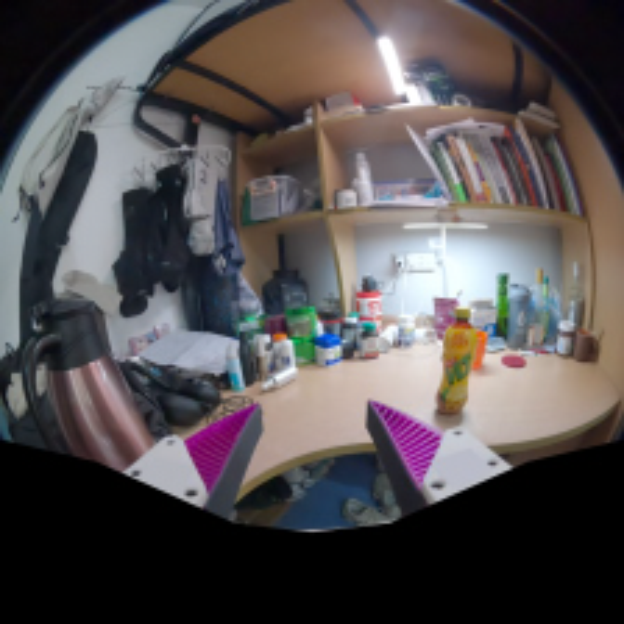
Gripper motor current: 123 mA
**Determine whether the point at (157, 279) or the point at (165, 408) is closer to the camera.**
The point at (165, 408)

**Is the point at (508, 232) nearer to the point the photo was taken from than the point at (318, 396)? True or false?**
False

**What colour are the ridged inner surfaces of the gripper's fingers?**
Bright purple or magenta

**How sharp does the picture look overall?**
Slightly blurry, low resolution

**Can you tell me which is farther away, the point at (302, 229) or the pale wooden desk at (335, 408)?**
The point at (302, 229)

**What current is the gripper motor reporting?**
123 mA

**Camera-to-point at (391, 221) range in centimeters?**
90.1 centimetres

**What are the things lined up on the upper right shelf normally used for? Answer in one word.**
Reading

